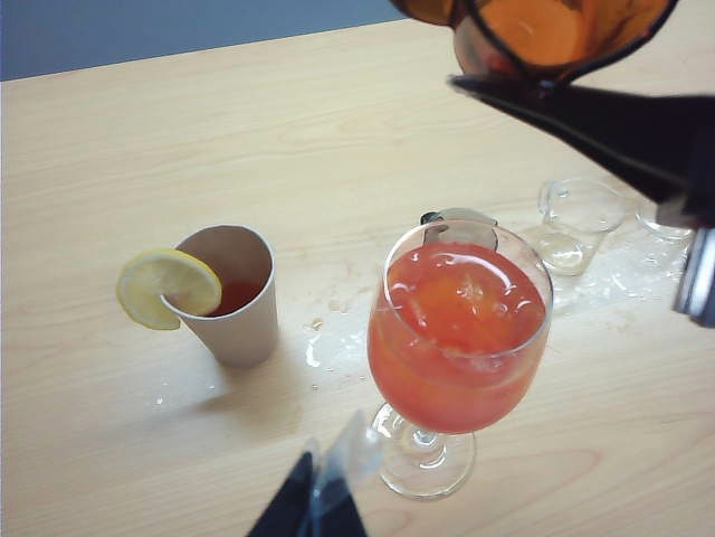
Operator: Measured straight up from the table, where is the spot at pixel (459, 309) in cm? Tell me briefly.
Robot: The spot at pixel (459, 309) is 18.1 centimetres above the table.
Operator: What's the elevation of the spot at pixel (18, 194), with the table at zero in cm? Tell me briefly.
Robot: Measured up from the table, the spot at pixel (18, 194) is at 0.0 centimetres.
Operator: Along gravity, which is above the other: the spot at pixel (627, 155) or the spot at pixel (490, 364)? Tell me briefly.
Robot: The one that's higher is the spot at pixel (627, 155).
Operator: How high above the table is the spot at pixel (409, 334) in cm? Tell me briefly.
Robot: Measured up from the table, the spot at pixel (409, 334) is at 18.9 centimetres.
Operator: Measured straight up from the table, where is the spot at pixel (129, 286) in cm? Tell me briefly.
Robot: The spot at pixel (129, 286) is 10.0 centimetres above the table.
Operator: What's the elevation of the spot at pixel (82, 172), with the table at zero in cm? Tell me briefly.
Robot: Measured up from the table, the spot at pixel (82, 172) is at 0.0 centimetres.
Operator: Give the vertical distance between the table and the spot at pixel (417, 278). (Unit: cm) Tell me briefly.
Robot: The spot at pixel (417, 278) is 18.5 centimetres above the table.
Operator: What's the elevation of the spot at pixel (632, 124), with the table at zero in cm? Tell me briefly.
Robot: Measured up from the table, the spot at pixel (632, 124) is at 26.8 centimetres.
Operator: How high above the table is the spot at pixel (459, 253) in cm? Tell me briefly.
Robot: Relative to the table, the height of the spot at pixel (459, 253) is 18.4 centimetres.
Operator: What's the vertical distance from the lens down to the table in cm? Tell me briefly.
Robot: The lens's height over the table is 36.1 centimetres.
